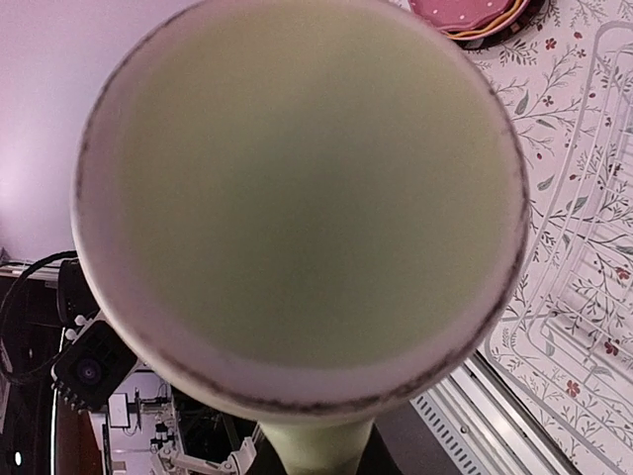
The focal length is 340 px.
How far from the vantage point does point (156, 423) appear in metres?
2.750

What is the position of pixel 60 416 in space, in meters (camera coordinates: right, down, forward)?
(-2.469, 1.732, 2.254)

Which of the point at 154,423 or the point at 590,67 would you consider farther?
the point at 154,423

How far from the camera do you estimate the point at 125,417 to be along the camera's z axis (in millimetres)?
2638

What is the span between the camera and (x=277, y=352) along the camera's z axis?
0.050m

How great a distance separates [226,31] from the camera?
0.199 ft

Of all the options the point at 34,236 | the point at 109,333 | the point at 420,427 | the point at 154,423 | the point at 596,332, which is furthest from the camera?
the point at 154,423

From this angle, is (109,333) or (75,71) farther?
(75,71)

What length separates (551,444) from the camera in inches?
10.29

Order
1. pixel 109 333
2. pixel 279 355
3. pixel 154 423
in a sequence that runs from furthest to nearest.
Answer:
1. pixel 154 423
2. pixel 109 333
3. pixel 279 355

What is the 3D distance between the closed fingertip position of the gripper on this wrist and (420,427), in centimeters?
43.5

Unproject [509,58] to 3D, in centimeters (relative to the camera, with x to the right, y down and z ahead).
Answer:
(25.1, -23.1, 35.0)

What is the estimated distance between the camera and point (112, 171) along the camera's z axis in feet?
0.177

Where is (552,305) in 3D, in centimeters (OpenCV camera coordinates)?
(25.3, 7.5, 29.8)

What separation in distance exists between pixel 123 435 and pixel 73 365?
3706mm

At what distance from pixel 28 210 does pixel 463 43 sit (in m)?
0.854

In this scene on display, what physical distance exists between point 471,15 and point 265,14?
1.396 feet

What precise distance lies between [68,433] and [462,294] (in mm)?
3922

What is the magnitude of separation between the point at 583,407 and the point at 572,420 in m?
0.019

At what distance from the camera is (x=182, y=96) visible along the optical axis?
0.058 meters

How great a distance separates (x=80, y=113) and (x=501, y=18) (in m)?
0.699

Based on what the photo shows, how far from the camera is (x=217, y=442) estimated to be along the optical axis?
101.96 inches

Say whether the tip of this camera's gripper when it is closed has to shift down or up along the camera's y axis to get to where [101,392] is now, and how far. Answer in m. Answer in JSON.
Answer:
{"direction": "down", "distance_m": 0.034}

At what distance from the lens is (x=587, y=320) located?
0.252 m

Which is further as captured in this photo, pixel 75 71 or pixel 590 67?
pixel 75 71

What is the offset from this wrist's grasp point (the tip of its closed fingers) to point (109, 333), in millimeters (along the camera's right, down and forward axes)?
(-120, 3, 67)

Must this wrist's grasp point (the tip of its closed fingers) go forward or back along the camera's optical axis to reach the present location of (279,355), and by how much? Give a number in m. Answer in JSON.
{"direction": "back", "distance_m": 0.043}
